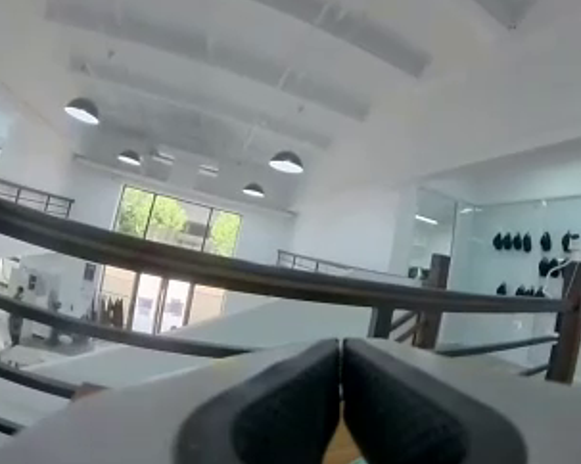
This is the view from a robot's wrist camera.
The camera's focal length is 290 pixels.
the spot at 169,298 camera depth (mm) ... 7394
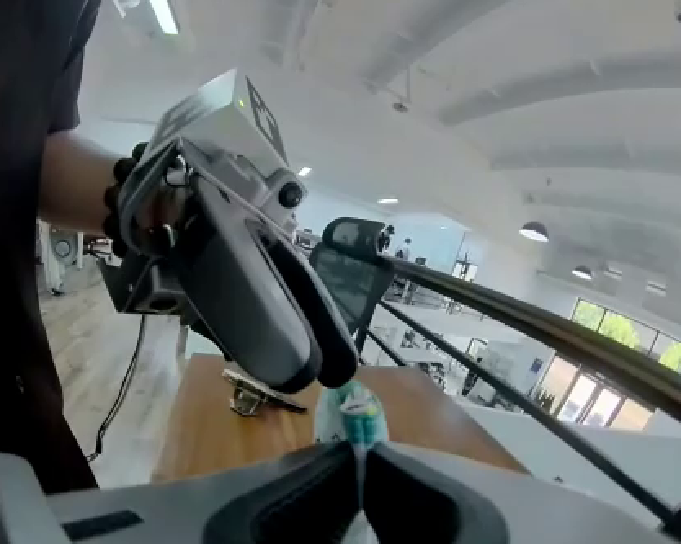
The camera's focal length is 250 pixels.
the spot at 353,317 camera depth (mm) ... 973
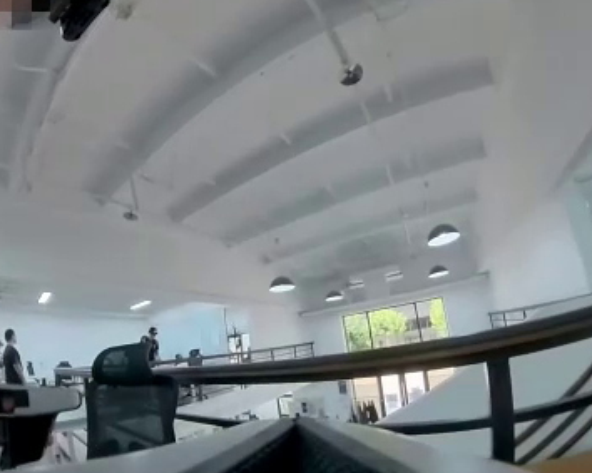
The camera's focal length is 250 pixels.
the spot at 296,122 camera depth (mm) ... 3368
